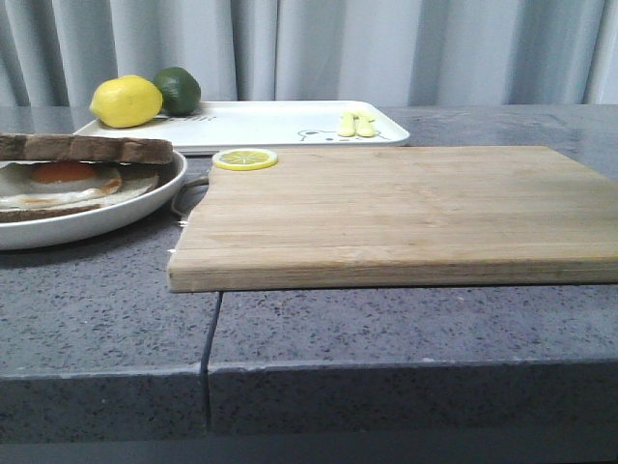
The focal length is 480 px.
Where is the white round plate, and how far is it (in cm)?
(35, 231), 27.3 cm
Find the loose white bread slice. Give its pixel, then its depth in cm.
(23, 149), 31.2 cm
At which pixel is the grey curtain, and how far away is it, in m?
(54, 53), 0.852 m
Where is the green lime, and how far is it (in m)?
(182, 92), 0.652 m
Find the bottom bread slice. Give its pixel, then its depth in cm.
(7, 215), 30.9 cm
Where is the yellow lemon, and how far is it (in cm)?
(123, 101), 58.5 cm
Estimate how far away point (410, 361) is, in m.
0.209
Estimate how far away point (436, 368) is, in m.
0.210
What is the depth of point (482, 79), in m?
0.817
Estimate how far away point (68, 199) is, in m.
0.326
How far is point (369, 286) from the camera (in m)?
0.260
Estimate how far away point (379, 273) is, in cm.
25.6
